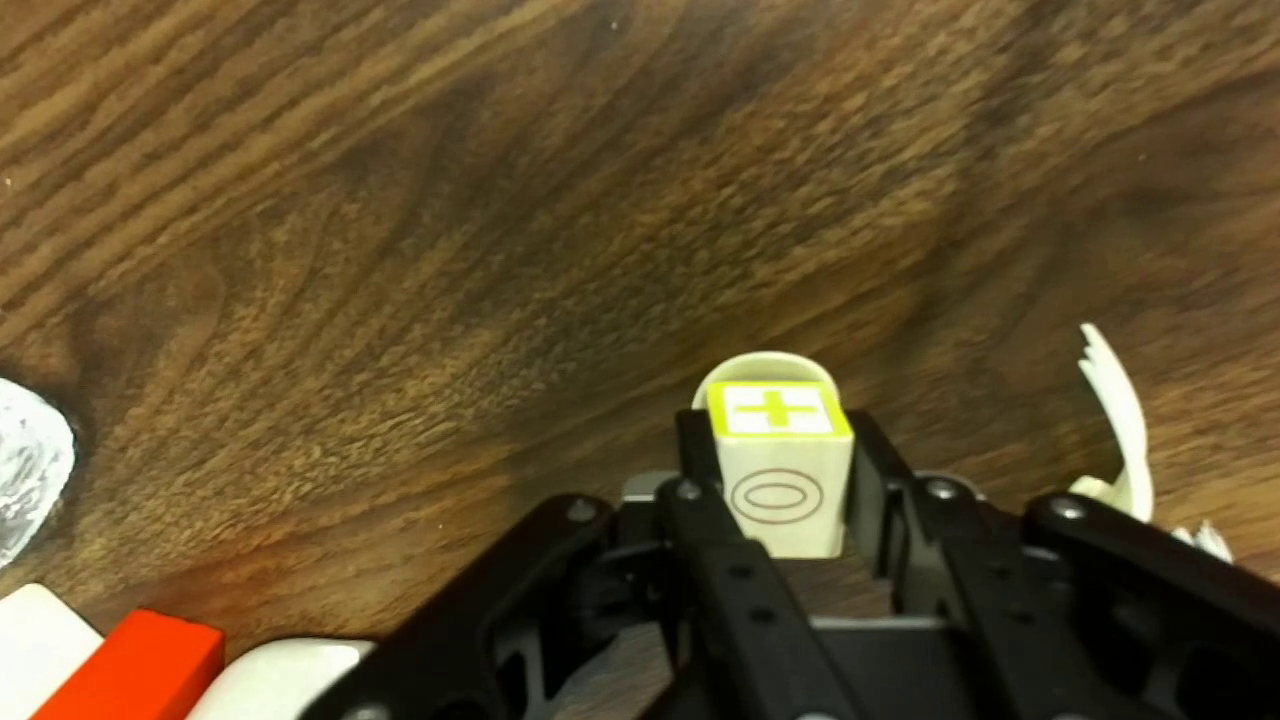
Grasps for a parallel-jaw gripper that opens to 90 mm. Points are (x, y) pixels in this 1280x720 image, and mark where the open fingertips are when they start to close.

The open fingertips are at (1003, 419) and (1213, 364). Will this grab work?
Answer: Yes

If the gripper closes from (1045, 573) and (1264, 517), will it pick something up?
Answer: No

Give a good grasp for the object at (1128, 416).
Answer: [[1031, 264], [1165, 542]]

